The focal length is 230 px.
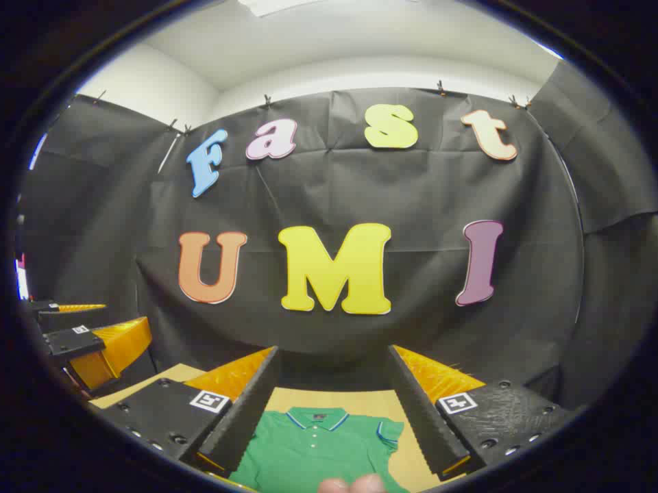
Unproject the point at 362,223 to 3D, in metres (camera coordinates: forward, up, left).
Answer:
(0.656, 0.079, -0.103)

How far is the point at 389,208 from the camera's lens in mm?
651

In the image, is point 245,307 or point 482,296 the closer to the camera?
point 482,296

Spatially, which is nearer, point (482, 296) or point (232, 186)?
point (482, 296)

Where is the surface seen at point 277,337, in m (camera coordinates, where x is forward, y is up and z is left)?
(0.656, -0.343, 0.174)

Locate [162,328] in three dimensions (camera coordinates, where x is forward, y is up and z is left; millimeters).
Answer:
(692, -401, 740)

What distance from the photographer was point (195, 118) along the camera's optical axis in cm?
96.0

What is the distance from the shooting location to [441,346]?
1.953 feet

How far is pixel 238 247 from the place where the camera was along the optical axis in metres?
0.716

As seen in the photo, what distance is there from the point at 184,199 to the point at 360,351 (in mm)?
974

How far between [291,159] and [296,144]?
3.29 inches

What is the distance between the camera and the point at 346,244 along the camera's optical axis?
65.6cm

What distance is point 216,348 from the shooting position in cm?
67.2

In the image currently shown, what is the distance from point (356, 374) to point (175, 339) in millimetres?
762

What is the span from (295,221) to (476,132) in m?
0.819

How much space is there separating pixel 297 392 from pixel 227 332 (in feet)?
1.133

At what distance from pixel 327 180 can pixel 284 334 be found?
593mm

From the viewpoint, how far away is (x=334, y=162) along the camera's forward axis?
0.707 meters

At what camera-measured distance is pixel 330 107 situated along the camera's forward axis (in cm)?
74.9

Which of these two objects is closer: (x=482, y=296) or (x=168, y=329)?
(x=482, y=296)

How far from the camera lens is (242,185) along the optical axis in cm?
76.0
